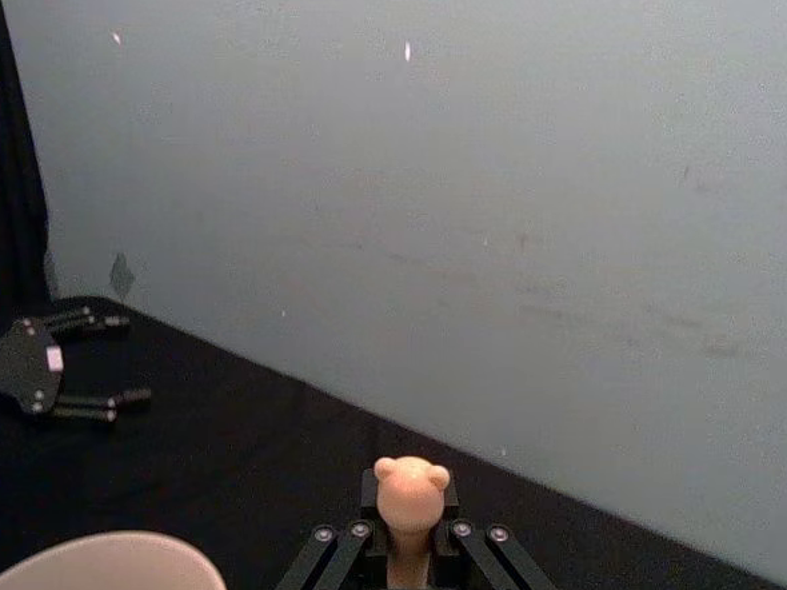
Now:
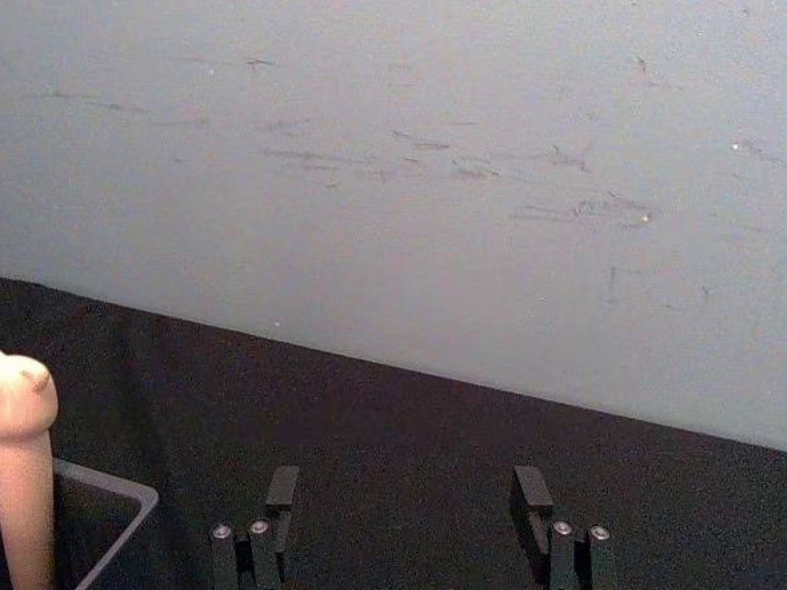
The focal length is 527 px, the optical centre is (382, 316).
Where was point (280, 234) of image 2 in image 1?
[522, 376]
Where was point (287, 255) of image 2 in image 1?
[525, 395]
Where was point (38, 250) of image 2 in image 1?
[309, 355]
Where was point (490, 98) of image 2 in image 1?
[752, 288]
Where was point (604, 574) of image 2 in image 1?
on the gripper
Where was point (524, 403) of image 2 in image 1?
[766, 587]
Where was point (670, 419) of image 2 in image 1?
out of view
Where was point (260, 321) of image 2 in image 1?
[488, 446]
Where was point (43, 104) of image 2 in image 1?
[342, 251]
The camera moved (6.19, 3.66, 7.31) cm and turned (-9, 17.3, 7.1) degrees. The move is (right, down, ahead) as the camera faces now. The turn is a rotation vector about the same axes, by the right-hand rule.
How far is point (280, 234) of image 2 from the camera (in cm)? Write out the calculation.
Match in image 1: (522, 376)
Lens distortion: small
Without the rotation = (522, 376) rotated by (9, -17.3, -7.1) degrees = (361, 285)
Shift in x = 361 - 280 = 81 px
Pixels from centre = 361 - 382 = -21 px
Depth = (focal length * move right - pixels from centre * move ahead) / shift = (527 * 6.19 - (-21) * 7.31) / 81 = (3262.13 - (-153.51)) / 81 = 3415.64 / 81 = 42.2 cm
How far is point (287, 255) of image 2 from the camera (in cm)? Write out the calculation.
Match in image 1: (525, 395)
Lens distortion: small
Without the rotation = (525, 395) rotated by (9, -17.3, -7.1) degrees = (365, 302)
Shift in x = 365 - 287 = 78 px
Pixels from centre = 365 - 382 = -17 px
Depth = (focal length * move right - pixels from centre * move ahead) / shift = (527 * 6.19 - (-17) * 7.31) / 78 = (3262.13 - (-124.27)) / 78 = 3386.4 / 78 = 43.4 cm
